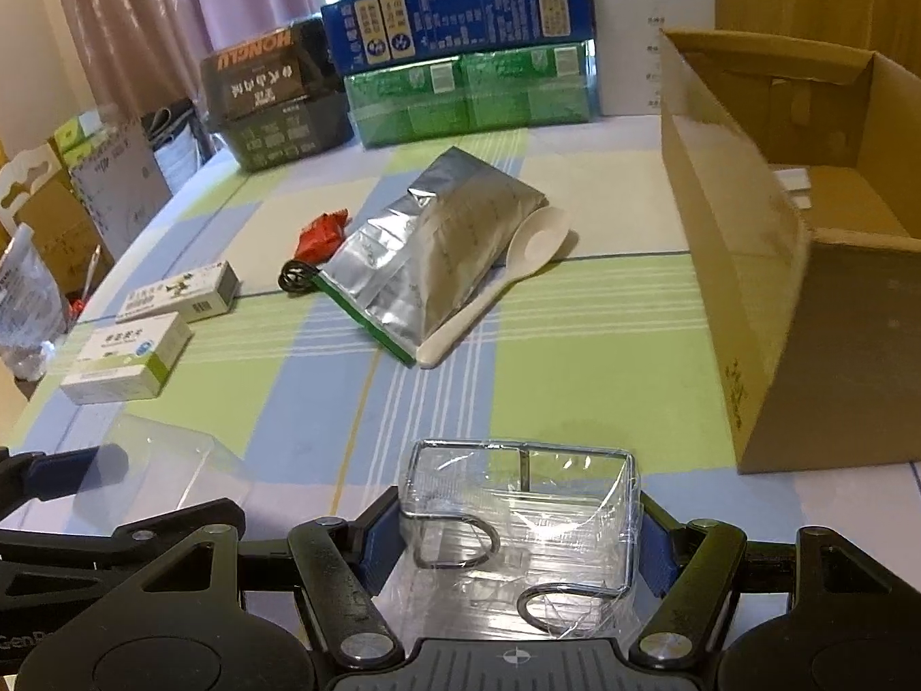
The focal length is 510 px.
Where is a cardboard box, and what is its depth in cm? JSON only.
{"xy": [885, 321], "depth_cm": 14.2}
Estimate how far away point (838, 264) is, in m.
0.130
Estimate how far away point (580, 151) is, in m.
0.461
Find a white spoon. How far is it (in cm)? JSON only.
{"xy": [537, 238], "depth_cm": 36.1}
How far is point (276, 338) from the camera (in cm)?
33.8
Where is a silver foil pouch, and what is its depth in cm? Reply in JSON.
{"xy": [413, 263], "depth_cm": 30.8}
